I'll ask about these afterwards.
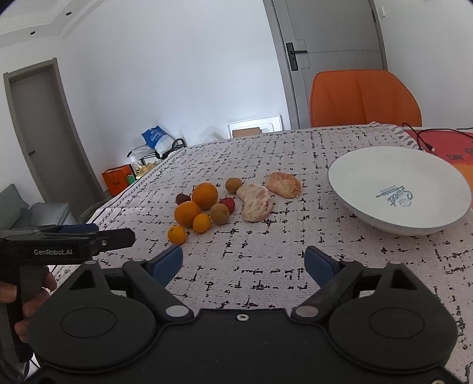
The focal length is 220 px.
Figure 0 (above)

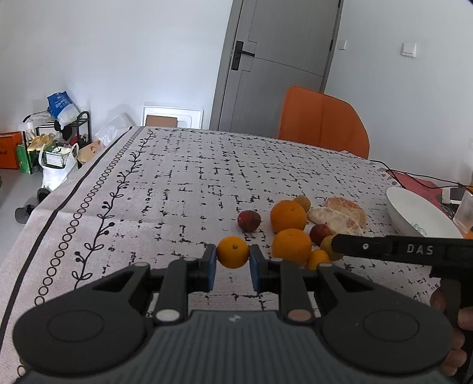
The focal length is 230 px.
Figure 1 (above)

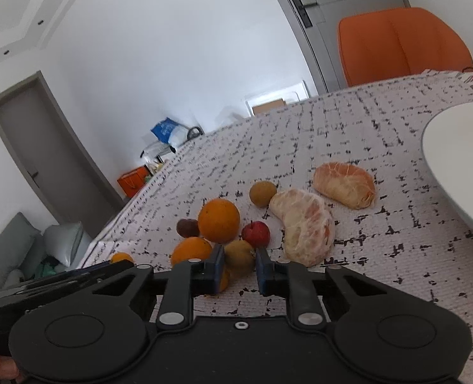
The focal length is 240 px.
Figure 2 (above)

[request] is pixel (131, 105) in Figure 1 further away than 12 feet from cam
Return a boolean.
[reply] False
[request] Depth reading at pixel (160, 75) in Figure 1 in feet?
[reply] I'd say 4.7 feet.
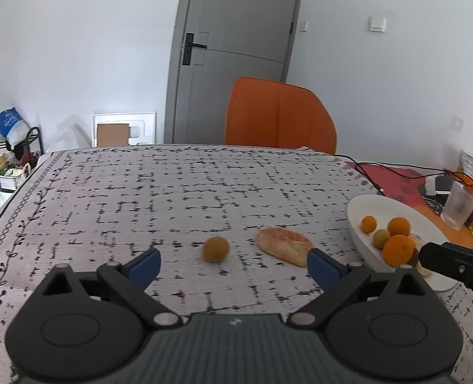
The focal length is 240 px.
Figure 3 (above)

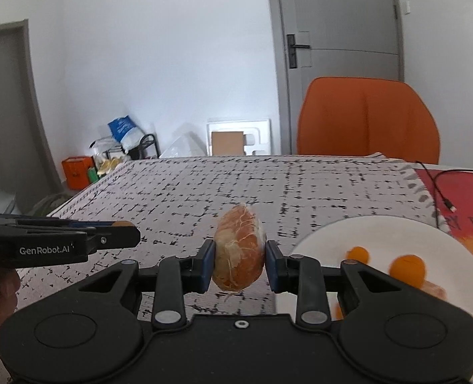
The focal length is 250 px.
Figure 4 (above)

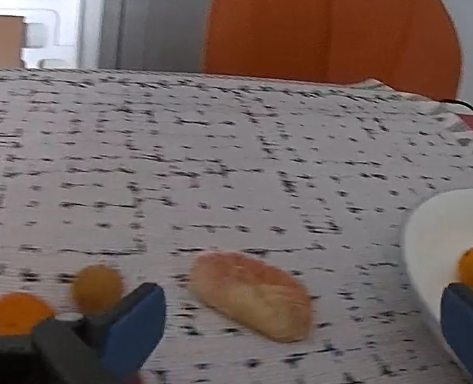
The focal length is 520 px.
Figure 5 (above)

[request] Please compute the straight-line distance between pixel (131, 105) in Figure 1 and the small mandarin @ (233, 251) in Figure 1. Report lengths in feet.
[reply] I'd say 5.7 feet.
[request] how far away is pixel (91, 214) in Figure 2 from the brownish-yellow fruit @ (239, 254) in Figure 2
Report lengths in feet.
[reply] Estimated: 9.0 feet.
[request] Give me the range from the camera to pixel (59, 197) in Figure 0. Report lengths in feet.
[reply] Roughly 6.2 feet from the viewpoint.
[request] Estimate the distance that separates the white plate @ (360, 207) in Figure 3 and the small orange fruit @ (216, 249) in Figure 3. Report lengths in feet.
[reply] Around 0.7 feet, point to point.
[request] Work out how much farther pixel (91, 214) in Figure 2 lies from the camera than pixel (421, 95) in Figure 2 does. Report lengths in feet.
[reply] 6.8 feet more distance.
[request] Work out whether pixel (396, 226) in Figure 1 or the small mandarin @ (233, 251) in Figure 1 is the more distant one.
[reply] I think pixel (396, 226) in Figure 1.
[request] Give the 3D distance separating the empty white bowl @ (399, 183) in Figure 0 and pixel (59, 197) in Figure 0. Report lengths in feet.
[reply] Somewhere around 9.4 feet.
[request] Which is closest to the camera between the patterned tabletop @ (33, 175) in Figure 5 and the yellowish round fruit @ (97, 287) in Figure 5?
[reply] The nearer one is the yellowish round fruit.
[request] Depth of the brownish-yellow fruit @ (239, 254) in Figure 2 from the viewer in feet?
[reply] 0.5 feet.
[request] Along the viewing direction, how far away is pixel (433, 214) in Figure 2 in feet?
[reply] Somewhere near 0.4 feet.
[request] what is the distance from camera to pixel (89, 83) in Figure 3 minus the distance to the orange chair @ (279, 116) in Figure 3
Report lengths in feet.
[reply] 1.4 feet, approximately.
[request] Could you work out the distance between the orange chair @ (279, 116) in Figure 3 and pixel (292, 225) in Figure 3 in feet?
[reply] Roughly 2.0 feet.
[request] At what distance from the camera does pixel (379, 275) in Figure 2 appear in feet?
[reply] About 0.4 feet from the camera.
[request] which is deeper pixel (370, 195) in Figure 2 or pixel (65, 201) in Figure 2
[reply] My answer is pixel (65, 201) in Figure 2.
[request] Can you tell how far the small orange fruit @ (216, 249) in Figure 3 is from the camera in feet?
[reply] 0.7 feet from the camera.
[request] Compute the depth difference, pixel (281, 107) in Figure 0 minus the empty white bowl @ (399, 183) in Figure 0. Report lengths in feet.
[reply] Approximately 4.7 feet.
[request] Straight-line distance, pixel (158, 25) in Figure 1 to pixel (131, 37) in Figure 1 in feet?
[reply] I get 0.7 feet.
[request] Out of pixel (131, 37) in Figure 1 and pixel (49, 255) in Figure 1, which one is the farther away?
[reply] Pixel (131, 37) in Figure 1 is further away.
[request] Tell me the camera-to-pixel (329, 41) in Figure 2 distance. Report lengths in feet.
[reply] I'd estimate 4.1 feet.
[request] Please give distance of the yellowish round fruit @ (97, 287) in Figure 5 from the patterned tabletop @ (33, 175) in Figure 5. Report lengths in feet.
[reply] The distance is about 0.4 feet.
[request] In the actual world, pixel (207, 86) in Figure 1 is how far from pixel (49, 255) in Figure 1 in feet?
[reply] It comes to 5.4 feet.
